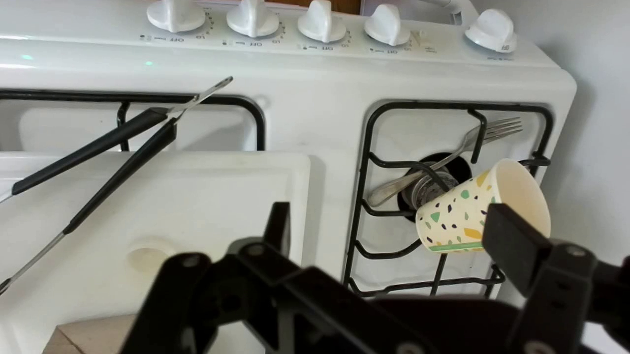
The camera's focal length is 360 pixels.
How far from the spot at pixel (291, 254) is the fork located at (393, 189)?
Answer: 0.149 metres
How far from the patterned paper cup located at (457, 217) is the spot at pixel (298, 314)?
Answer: 0.307 metres
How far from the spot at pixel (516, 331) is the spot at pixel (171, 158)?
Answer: 0.275 metres
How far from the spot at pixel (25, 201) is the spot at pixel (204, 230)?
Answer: 0.135 metres
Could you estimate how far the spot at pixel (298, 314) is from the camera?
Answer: 0.091 metres
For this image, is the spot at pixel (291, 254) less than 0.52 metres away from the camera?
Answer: Yes
